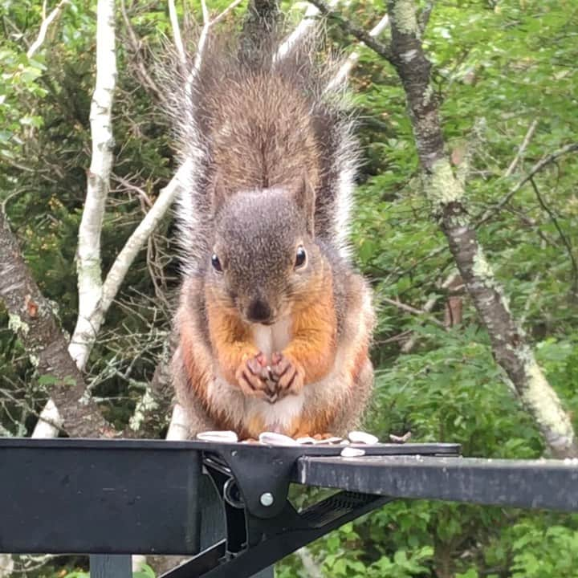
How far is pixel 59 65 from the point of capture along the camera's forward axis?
7227mm

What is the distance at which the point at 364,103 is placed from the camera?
4.62m

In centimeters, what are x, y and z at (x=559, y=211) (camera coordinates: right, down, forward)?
(121, -35, 476)

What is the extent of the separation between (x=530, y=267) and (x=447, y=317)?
68.8 inches

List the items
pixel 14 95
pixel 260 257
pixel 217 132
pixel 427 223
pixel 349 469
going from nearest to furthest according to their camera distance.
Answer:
pixel 349 469
pixel 260 257
pixel 217 132
pixel 427 223
pixel 14 95

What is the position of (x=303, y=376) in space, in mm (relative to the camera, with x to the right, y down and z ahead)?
(31, 185, 2234)

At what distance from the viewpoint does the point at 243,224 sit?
221 centimetres

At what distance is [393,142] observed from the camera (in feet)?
16.2

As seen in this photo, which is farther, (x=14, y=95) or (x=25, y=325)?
(x=14, y=95)

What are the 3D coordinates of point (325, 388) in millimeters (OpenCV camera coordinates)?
(82, 224, 2381)

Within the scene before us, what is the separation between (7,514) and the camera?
1431 mm

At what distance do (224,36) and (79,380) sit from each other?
4.92 ft

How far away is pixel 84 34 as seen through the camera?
754 cm

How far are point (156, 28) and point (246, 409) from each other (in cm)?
363

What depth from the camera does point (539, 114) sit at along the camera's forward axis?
4.14 m

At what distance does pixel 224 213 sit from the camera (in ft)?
7.43

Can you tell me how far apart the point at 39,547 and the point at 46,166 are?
5.89m

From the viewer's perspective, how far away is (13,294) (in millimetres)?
3803

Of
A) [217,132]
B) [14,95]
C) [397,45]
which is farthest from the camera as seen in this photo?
[14,95]

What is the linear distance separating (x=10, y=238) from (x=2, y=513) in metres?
2.57

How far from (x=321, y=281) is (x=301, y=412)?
305 mm

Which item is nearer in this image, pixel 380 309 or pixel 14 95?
pixel 380 309
